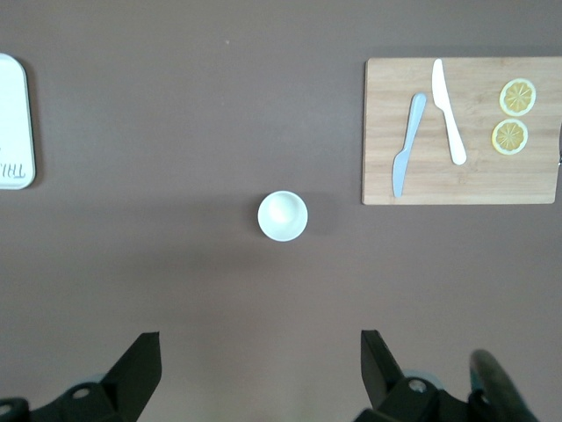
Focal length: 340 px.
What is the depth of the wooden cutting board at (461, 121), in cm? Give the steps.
Real size ≈ 23.8 cm
Edge pixels: (461, 58), (462, 203)
Apparent size = √((462 − 461)² + (203 − 58)²) = 145 px
Depth = focal length × real size / apparent size = 340 × 23.8 / 145 = 55.8 cm
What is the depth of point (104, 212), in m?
0.60
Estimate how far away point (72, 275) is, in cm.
62.5
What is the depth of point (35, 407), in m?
0.67
